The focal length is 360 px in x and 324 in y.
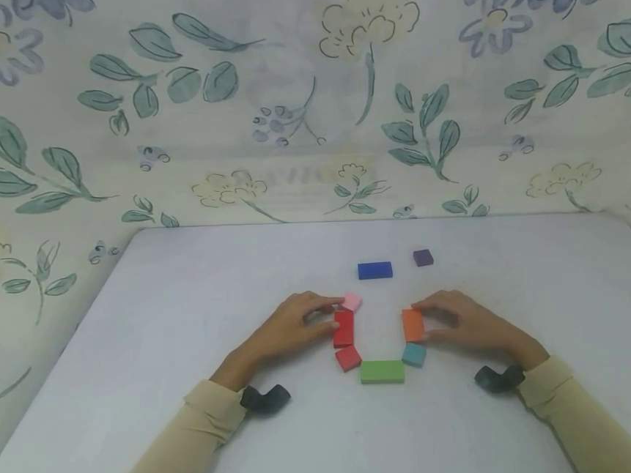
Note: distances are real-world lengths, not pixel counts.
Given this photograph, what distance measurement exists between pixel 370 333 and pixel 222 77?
458mm

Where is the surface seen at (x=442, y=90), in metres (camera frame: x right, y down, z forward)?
(0.190, -0.243, 0.510)

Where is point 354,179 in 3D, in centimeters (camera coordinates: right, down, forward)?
(7.2, -11.5, 64.6)

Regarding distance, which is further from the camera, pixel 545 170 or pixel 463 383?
pixel 545 170

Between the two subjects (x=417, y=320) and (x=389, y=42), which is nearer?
(x=389, y=42)

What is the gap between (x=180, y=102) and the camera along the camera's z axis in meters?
0.551

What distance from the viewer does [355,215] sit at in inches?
28.43

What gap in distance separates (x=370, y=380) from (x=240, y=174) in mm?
433

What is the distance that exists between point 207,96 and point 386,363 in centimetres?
49.5

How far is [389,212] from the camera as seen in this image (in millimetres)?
708

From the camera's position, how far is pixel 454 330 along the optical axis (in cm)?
49.5

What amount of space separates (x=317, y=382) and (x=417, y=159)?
429 millimetres

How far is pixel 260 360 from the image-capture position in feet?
1.618

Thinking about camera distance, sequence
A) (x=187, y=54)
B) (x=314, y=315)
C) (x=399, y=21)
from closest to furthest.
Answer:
(x=399, y=21) < (x=187, y=54) < (x=314, y=315)

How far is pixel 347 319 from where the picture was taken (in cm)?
56.1

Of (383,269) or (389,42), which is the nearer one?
(389,42)

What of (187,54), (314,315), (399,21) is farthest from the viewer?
(314,315)

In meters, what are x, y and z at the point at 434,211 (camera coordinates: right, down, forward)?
(0.243, -0.056, 0.702)

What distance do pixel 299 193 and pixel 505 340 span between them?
17.55 inches

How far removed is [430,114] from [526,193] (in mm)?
277

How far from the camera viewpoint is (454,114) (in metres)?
0.540

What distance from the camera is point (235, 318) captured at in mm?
591

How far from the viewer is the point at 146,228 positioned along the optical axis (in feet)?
2.523
